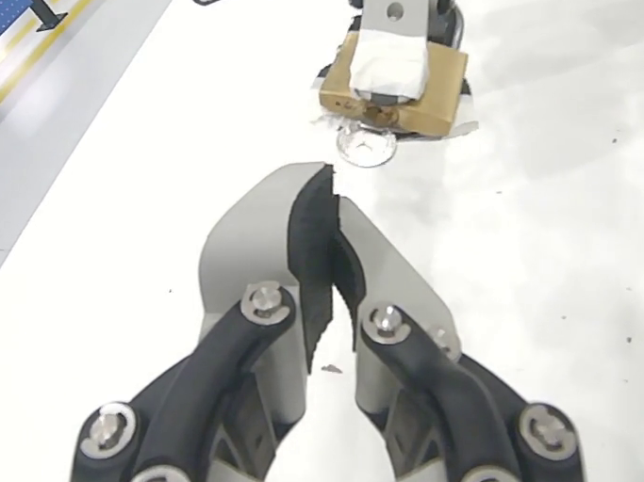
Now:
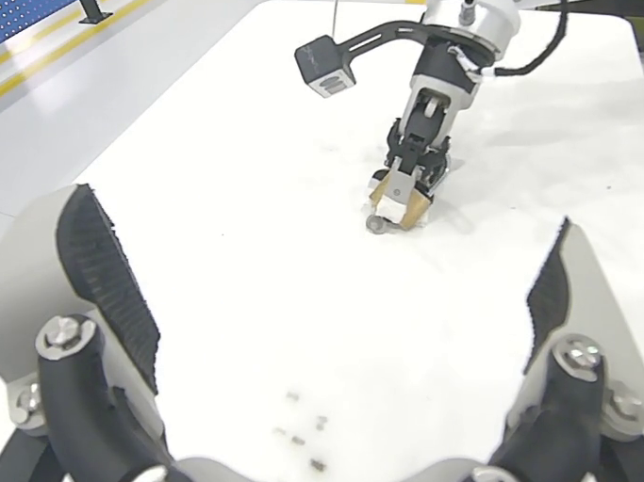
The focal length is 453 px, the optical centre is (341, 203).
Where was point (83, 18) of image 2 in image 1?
[39, 25]
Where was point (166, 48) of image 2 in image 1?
[128, 37]
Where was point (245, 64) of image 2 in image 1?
[176, 62]
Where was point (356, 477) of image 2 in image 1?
out of view
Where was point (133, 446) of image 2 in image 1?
on the gripper
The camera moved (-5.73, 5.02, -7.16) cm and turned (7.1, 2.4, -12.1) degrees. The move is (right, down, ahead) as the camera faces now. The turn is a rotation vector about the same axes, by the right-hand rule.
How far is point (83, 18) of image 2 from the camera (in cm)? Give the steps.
In image 1: (39, 25)
Lens distortion: too large to triangulate
Depth by eye: about 240.0 cm
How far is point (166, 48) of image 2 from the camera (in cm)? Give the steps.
In image 1: (128, 37)
Lens distortion: small
Corrected for the turn = (128, 37) rotated by (-7.1, -2.4, 12.1) degrees = (147, 54)
Disparity in x = 147 - 166 = -19 px
Pixels from centre = 147 - 341 = -194 px
Depth = (focal length * move right - pixels from centre * move ahead) / disparity = (453 * (-5.73) - (-194) * (-7.16)) / (-19) = (-2595.69 - 1389.04) / (-19) = -3984.73 / (-19) = 209.7 cm
